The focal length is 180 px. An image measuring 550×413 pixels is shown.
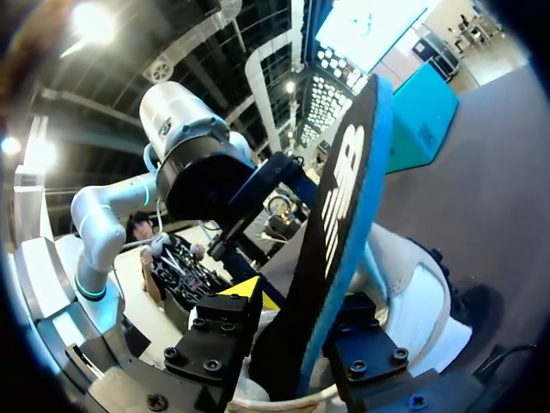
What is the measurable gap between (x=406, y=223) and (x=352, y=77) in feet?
22.161

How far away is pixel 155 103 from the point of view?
171 millimetres

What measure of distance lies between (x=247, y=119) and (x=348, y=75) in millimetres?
4196

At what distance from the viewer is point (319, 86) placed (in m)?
5.679

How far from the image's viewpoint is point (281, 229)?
269.0cm

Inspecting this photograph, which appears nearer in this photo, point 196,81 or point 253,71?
point 196,81

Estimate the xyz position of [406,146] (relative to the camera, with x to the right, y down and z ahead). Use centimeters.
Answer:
(23.9, -12.9, 28.7)

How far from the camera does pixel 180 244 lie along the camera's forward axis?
115.1cm

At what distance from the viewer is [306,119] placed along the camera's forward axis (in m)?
6.706

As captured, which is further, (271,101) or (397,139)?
(271,101)

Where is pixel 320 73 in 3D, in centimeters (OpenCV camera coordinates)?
(127.8, -520.5, 529.7)

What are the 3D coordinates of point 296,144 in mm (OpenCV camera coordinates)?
(370, -2752, 7137)

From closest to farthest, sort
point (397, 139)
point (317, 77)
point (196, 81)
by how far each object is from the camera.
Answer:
point (397, 139) < point (196, 81) < point (317, 77)

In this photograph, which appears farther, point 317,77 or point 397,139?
point 317,77

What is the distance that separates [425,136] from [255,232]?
310.6cm

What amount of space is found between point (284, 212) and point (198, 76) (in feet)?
15.612

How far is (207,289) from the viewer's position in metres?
1.062

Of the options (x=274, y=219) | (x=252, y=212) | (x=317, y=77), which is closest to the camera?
(x=252, y=212)

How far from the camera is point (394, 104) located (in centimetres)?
24.6

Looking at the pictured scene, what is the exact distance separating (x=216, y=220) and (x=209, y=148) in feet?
0.263

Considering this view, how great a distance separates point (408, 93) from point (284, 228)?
2512mm

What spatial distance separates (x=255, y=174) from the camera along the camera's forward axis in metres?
0.157

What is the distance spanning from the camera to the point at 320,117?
21.164 ft
